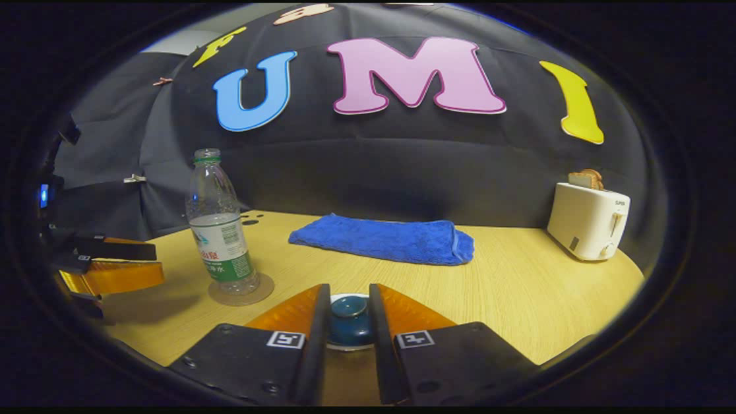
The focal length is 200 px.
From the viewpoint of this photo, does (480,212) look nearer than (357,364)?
No

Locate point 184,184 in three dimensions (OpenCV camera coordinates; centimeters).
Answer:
(-67.9, -11.7, 49.0)

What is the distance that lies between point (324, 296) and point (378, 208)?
1.266 feet

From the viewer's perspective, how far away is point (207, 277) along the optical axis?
0.219m

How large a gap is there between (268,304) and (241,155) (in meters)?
0.537

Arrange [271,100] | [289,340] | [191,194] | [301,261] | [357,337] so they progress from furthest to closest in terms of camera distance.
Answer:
[271,100]
[301,261]
[191,194]
[357,337]
[289,340]

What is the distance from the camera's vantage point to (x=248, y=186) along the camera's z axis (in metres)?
0.567

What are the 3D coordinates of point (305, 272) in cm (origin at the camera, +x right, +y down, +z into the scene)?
(-9.4, 11.2, 27.6)

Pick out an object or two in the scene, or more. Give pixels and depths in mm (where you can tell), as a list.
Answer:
- lid (349, 310): 109 mm
- folded blue cloth (384, 239): 379 mm
- bottle (216, 225): 159 mm
- white toaster (587, 221)

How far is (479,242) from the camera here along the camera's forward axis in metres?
0.355

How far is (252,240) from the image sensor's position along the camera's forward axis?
38.5cm

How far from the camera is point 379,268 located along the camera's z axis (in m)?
0.292

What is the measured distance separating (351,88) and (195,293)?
0.531 metres

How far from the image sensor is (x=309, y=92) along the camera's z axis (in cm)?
38.7

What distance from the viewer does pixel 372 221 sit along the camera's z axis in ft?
1.554

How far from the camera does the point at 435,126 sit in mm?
369

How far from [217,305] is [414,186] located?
0.448 metres

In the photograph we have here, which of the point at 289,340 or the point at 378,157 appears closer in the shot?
the point at 289,340
